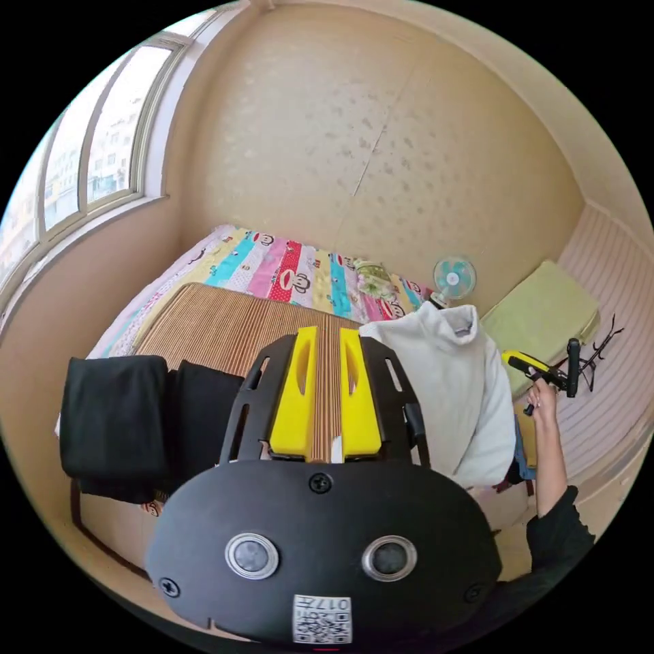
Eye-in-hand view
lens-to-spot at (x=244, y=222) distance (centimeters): 139
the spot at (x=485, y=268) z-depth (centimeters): 158
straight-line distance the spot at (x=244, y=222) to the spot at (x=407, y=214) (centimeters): 139
